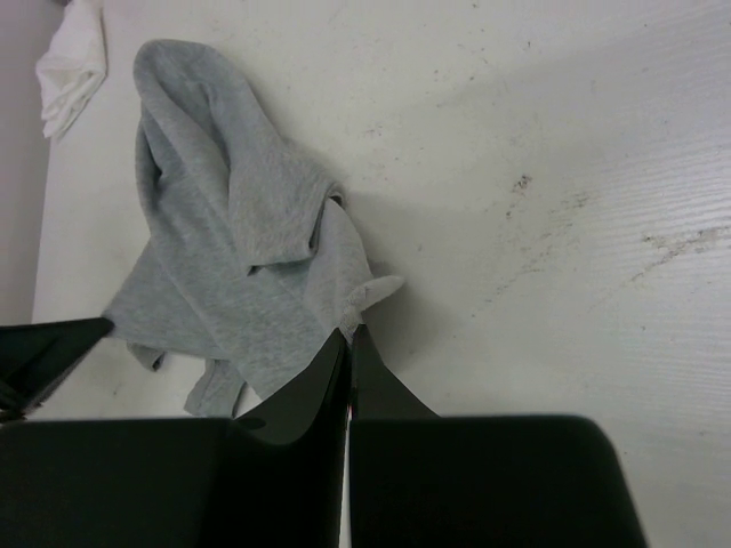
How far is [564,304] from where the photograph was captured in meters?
0.224

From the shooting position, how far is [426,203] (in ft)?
0.910

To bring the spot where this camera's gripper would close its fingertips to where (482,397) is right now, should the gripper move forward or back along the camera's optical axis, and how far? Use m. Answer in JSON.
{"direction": "forward", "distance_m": 0.095}

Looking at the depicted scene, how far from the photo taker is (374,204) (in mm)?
302

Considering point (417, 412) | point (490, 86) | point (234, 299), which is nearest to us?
point (417, 412)

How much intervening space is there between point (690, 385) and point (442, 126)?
0.188 m

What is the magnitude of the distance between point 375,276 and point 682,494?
0.191 meters

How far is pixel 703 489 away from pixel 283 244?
261 millimetres

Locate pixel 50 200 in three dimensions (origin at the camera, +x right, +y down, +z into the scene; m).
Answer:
(-0.474, -0.116, 0.665)

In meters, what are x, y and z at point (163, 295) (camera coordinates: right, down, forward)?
(-0.182, 0.015, 0.400)

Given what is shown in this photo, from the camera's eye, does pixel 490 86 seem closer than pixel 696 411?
No

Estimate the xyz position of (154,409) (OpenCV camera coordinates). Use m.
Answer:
(-0.208, 0.128, 0.436)

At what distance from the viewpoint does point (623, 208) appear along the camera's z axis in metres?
0.213

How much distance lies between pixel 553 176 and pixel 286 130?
0.714ft

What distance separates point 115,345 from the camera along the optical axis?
0.497 m

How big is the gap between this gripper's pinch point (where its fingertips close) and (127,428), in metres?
0.116

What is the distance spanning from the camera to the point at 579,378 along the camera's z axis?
8.54 inches

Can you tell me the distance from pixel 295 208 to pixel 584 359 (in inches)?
8.05

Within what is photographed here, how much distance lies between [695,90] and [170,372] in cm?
44.1

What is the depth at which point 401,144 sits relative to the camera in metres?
0.293

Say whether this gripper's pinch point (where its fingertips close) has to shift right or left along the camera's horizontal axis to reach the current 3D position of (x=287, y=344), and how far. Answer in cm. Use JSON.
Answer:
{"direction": "left", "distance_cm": 5.3}

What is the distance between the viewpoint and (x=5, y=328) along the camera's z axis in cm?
33.9

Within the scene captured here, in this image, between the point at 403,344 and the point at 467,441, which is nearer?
the point at 467,441

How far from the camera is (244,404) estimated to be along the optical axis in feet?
1.185

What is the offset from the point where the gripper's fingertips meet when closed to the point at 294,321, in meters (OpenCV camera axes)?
(-0.048, 0.012, 0.174)

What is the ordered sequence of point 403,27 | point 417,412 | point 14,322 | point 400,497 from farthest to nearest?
point 14,322 > point 403,27 > point 417,412 > point 400,497

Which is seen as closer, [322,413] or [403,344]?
[322,413]
